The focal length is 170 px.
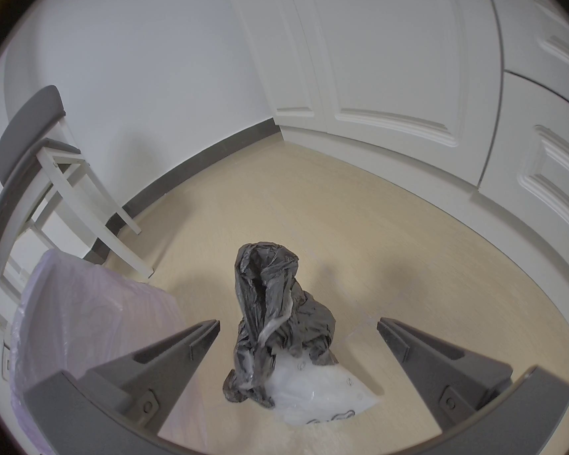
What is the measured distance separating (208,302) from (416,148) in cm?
46.6

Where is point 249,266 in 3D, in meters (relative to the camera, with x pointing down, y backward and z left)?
(0.026, -0.111, 0.024)

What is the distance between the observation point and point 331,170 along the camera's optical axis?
1.553 feet

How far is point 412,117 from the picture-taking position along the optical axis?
0.215 metres

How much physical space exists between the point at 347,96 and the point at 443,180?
0.267 m

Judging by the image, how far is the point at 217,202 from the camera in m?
0.543

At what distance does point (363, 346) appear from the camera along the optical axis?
0.550 feet

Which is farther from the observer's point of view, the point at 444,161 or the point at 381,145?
the point at 381,145

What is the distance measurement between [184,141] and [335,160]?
764 millimetres

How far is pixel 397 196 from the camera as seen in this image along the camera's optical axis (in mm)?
324

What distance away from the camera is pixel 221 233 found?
1.365ft

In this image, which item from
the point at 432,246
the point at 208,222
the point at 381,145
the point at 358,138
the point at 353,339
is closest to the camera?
the point at 353,339

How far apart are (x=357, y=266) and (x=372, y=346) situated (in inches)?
4.63

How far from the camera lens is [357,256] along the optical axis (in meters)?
0.260

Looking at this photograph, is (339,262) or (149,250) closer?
(339,262)

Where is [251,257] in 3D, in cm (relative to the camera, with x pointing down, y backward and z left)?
(2.0, -11.4, 2.2)

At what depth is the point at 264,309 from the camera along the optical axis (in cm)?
9.7

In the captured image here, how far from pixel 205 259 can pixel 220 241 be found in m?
0.057

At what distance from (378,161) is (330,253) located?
0.846 ft

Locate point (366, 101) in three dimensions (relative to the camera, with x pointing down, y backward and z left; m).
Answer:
(-0.257, -0.280, -0.161)

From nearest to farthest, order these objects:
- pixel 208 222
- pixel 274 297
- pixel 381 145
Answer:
pixel 274 297
pixel 381 145
pixel 208 222

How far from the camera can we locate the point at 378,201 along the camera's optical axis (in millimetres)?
329

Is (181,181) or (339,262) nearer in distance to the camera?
(339,262)
